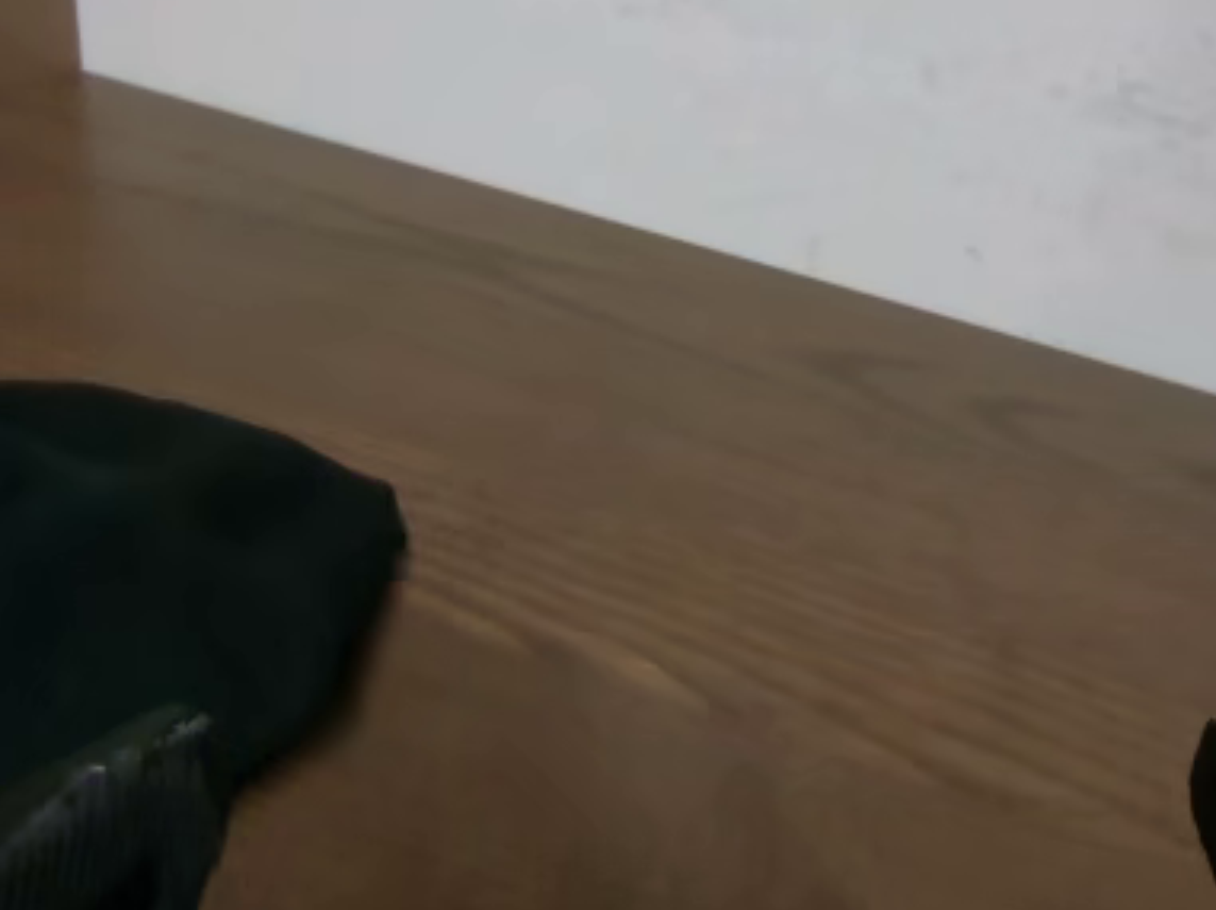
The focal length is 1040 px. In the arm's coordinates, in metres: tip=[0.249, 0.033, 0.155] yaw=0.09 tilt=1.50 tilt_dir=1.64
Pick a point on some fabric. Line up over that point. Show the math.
Fabric: at (11, 563)
Going straight down, the gripper lands: below the image
Gap right in the image: about -0.149 m
Gap up in the image: about 0.131 m
Image right, in the arm's axes = (cos(yaw), sin(yaw)) = (cos(0.09), sin(0.09)) = (0.996, 0.090)
Image up, in the arm's axes = (-sin(yaw), cos(yaw)) = (-0.090, 0.996)
Move = gap right * image right + gap up * image up = -0.149 * (0.996, 0.090) + 0.131 * (-0.090, 0.996) = (-0.160, 0.117) m
New position = tip + move = (0.249, 0.033) + (-0.160, 0.117) = (0.089, 0.150) m
Length of the move = sqrt((-0.160)^2 + 0.117^2) = 0.198 m
Already lined up (within 0.02 m)? 0.198 >= 0.02, so no
